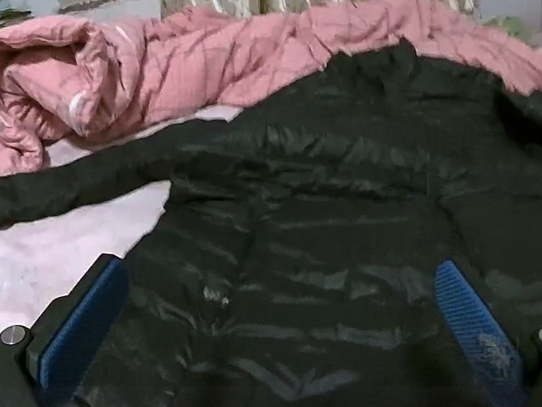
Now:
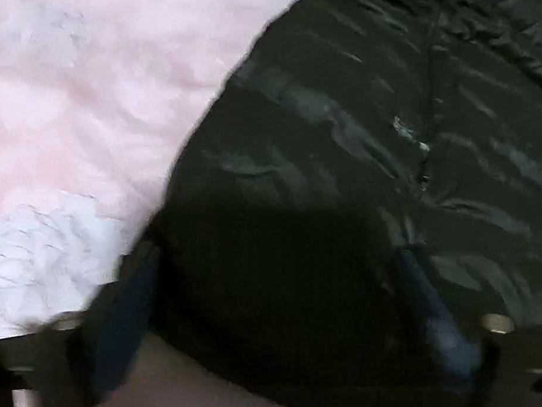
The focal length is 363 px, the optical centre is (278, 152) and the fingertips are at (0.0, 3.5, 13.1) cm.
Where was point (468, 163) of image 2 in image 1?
[255, 300]
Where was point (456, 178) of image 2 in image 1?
[238, 313]
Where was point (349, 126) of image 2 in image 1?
[160, 303]
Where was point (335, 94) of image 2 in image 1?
[154, 287]
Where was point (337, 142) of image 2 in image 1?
[152, 313]
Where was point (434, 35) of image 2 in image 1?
[259, 209]
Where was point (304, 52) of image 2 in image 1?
[140, 264]
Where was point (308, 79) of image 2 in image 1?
[137, 280]
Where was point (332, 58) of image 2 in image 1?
[159, 264]
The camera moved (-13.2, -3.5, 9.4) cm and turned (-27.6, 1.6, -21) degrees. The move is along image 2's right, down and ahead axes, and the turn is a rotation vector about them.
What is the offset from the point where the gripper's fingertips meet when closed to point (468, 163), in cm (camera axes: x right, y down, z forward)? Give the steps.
In image 1: (255, 300)
Lens distortion: too large to triangulate
Estimated depth ≈ 16.3 cm
Right of the camera ≈ 9.4 cm
Down from the camera ≈ 0.6 cm
From the fingertips = (right, down, depth) - fingertips = (9.4, 0.6, 16.3) - (0.0, 3.5, 13.1) = (9.4, -2.9, 3.2) cm
Between the fingers? no
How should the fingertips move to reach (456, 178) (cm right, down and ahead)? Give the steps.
In image 1: (238, 313)
Lens distortion: too large to triangulate
Estimated depth ≈ 15.4 cm
Right of the camera ≈ 8.3 cm
Down from the camera ≈ 1.2 cm
From the fingertips = (right, down, depth) - fingertips = (8.3, 1.2, 15.4) - (0.0, 3.5, 13.1) = (8.3, -2.3, 2.3) cm
Between the fingers? no
